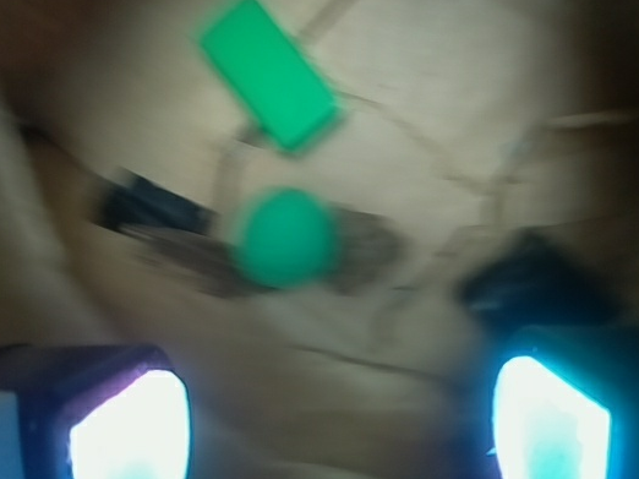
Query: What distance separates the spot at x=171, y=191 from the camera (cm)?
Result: 18.2 centimetres
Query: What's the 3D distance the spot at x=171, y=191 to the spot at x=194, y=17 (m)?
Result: 0.076 metres
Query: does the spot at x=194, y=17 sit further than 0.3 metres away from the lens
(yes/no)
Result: no
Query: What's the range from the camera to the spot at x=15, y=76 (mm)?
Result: 164 millimetres
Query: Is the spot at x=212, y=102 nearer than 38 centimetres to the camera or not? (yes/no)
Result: yes
